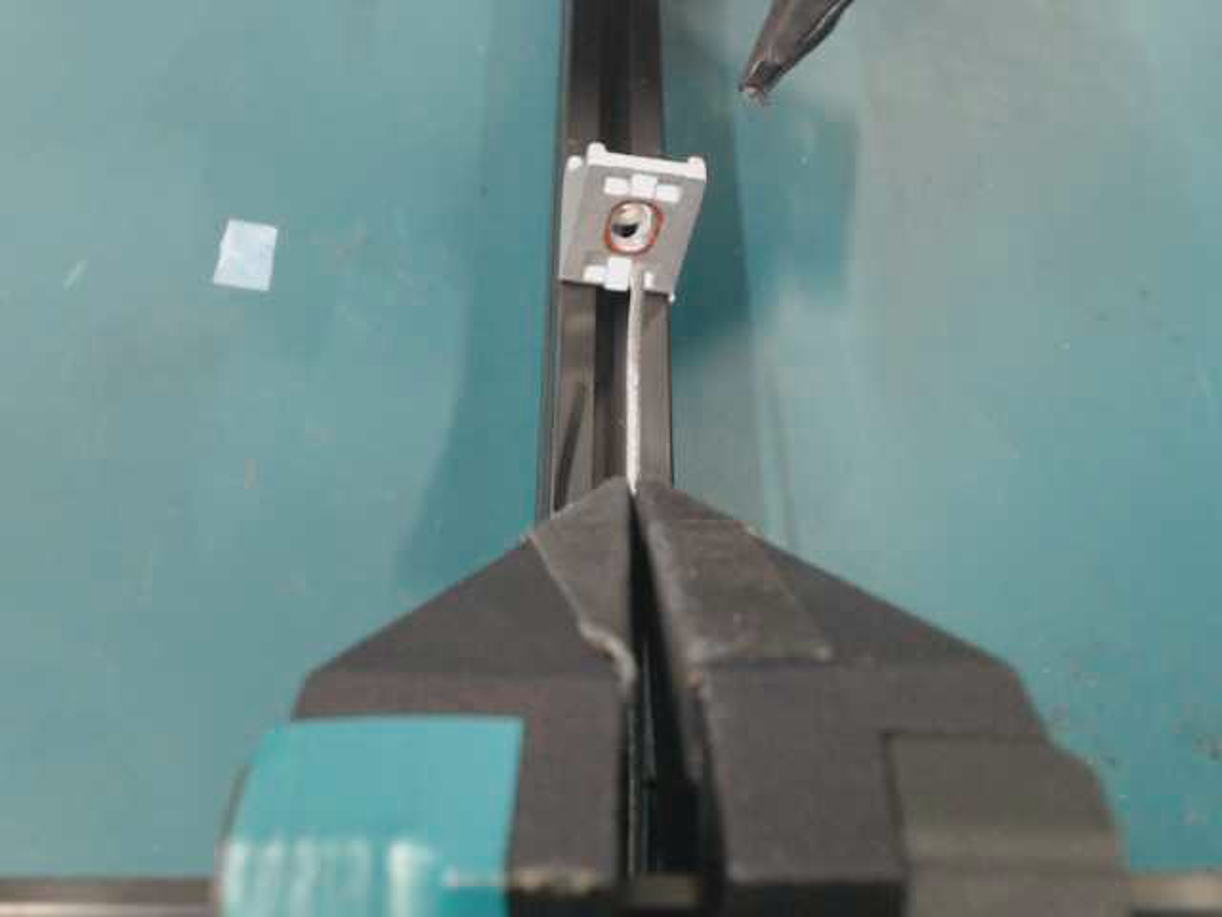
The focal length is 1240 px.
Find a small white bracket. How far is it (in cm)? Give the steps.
Position in the image: (631, 209)
Edges: (563, 210), (691, 228)
Size in the image = sqrt((691 - 563)^2 + (228 - 210)^2) = 129 px
Actual size ≈ 2.2 cm
Distance = focal length * actual size / size in the image = 1240 * 2.2 / 129 = 21.1 cm
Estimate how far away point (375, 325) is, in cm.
24.8
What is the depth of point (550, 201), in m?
0.278
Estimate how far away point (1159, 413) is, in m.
0.278
